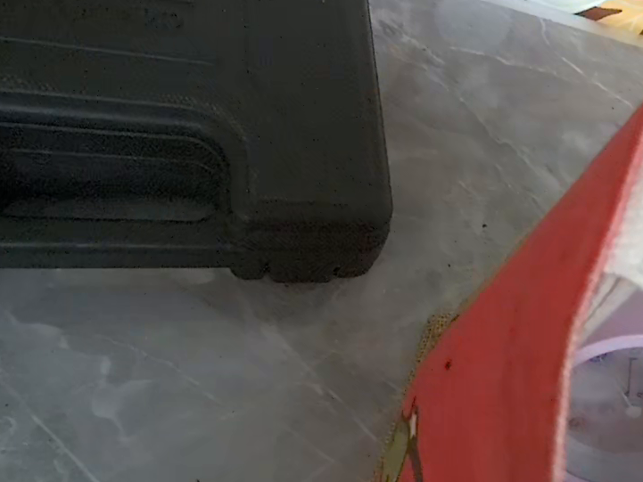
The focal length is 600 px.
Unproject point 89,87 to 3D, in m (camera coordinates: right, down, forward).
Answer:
(-0.085, -0.055, 0.291)

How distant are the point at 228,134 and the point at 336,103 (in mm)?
50

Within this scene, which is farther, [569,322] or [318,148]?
[318,148]

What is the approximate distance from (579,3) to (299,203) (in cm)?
33.5

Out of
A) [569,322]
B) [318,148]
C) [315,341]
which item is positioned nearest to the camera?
[569,322]

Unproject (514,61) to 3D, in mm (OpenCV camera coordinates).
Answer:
(136, -122, 423)

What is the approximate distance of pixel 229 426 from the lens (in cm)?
30.1

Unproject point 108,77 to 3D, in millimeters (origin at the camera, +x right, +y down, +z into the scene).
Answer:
(-79, -60, 294)

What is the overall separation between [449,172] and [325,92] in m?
0.104

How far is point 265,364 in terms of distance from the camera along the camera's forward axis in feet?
1.032

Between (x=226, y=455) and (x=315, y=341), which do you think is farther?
(x=315, y=341)

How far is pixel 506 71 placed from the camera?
1.368ft

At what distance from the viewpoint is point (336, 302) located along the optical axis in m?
0.332

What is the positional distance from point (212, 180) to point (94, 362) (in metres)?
0.092

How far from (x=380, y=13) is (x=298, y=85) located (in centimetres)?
14.5

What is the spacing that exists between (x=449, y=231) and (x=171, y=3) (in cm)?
16.8

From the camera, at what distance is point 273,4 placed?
0.323 metres

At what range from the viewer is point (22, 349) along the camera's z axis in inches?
12.20

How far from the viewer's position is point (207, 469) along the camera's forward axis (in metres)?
0.292

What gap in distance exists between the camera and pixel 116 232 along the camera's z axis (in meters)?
0.296

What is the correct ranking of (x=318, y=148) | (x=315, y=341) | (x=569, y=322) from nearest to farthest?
(x=569, y=322) → (x=318, y=148) → (x=315, y=341)

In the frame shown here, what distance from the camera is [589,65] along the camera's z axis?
1.424 ft
